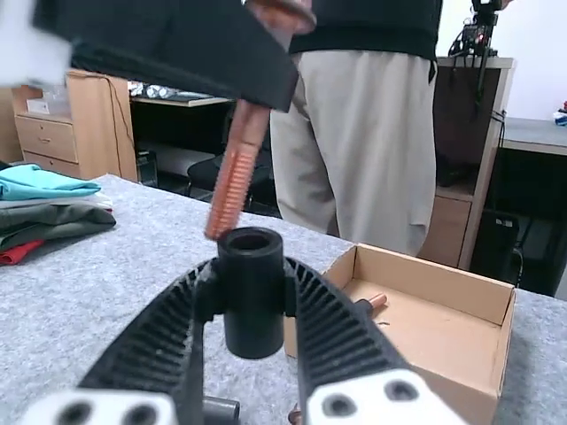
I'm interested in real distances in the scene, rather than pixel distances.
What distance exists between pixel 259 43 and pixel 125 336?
3.13 inches

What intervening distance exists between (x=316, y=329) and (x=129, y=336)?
43 millimetres

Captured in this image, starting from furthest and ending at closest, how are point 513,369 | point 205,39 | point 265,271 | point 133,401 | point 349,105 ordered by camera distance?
point 349,105 → point 513,369 → point 265,271 → point 205,39 → point 133,401

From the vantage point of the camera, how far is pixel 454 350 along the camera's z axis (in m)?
0.328

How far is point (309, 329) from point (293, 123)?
680 millimetres

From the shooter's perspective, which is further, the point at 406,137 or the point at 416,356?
the point at 406,137

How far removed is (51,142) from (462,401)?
1.691 metres

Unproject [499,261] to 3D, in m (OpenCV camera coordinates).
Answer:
(0.662, 0.168, 1.216)

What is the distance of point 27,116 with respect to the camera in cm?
160.8

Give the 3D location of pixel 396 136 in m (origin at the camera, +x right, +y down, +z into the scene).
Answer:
(0.191, -0.113, 0.658)

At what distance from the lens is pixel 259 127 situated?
0.425ft

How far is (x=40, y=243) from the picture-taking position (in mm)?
467

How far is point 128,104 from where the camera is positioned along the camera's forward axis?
1.591 meters

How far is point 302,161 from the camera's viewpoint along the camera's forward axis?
2.555 feet

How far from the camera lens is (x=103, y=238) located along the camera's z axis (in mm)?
496

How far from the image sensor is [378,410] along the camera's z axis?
0.073 m
